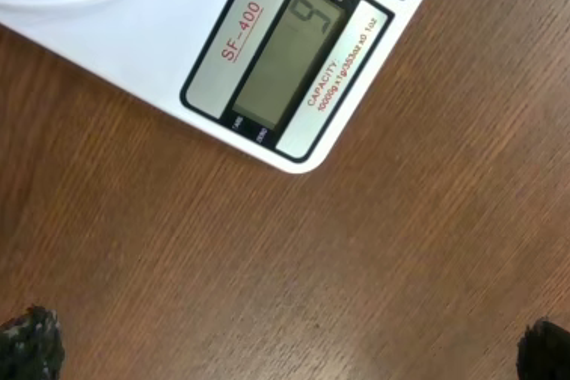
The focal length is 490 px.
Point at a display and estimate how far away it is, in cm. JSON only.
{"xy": [309, 20], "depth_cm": 17.9}
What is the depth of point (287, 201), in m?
0.22
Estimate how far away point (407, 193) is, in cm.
22.0
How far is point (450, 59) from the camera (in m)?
0.20
